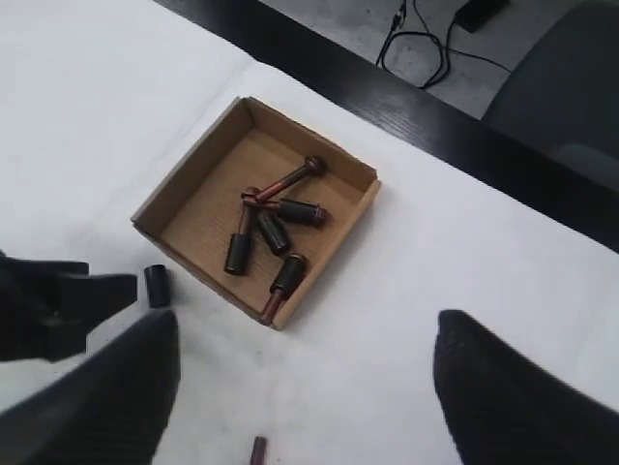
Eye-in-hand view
Seen from the camera, of the point at column 17, row 242 and the point at column 411, row 63 the further one is the point at column 411, row 63.
The point at column 427, row 356 appears at a camera distance of thirty-eight centimetres.
The camera sees the point at column 398, row 25 at a depth of one hundred thirty-eight centimetres.
The range from the camera to the point at column 597, row 67 is eighty-two centimetres.
As far as I can tell, the point at column 102, row 70 is fifty centimetres from the camera.
The distance separating the point at column 411, row 63 and the point at column 597, row 67 is roughly fifty-eight centimetres.
The point at column 397, row 74 lies at roughly one hundred thirty-two centimetres from the camera.
